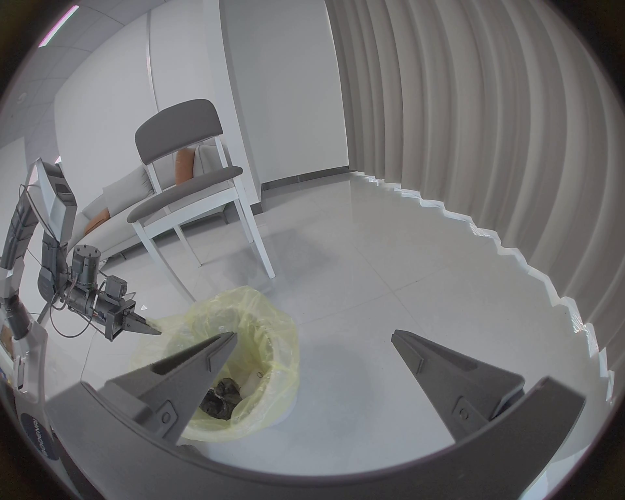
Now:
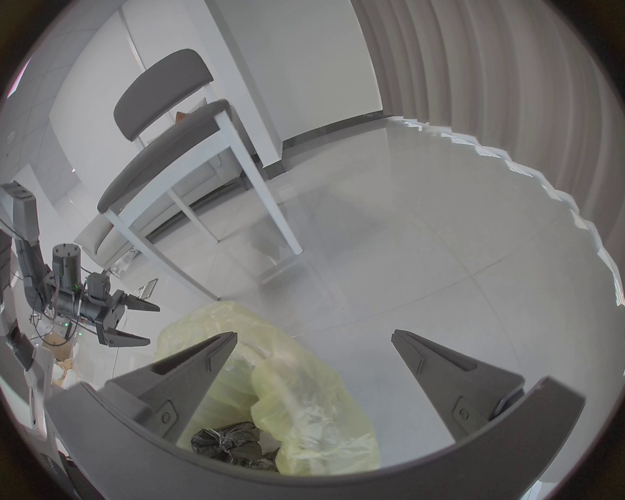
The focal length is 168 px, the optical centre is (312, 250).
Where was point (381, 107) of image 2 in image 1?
[347, 163]
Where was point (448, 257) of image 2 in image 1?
[377, 281]
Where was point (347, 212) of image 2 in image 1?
[310, 250]
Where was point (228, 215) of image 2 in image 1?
[209, 243]
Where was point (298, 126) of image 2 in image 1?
[277, 172]
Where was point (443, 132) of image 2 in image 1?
[395, 187]
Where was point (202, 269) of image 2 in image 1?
[186, 286]
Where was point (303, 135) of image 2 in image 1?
[280, 180]
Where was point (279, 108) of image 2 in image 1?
[262, 154]
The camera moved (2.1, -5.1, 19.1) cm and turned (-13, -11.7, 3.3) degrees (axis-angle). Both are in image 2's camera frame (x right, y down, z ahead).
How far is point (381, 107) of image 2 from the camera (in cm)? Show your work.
Same point in image 1: (347, 163)
Lens distortion: too large to triangulate
Estimated depth ≈ 136.8 cm
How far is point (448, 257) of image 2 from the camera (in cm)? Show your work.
Same point in image 1: (377, 281)
Lens distortion: too large to triangulate
Estimated depth ≈ 34.8 cm
